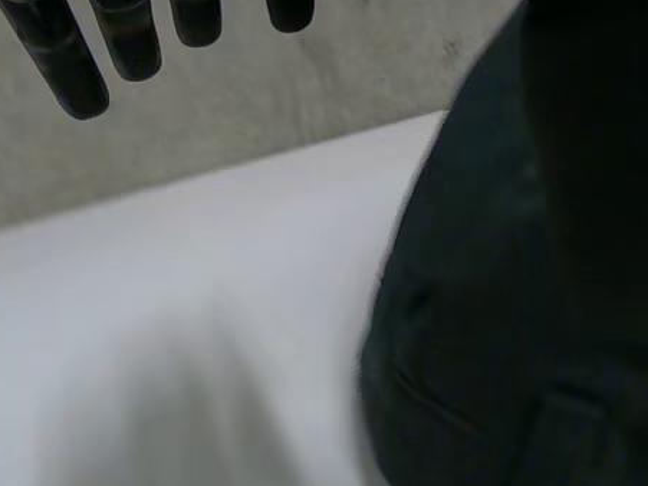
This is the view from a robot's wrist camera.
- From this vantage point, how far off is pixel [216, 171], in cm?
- 64.9cm
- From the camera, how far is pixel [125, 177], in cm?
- 61.0cm
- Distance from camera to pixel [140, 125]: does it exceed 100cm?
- No
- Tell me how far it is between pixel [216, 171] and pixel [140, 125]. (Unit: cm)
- 9.8cm
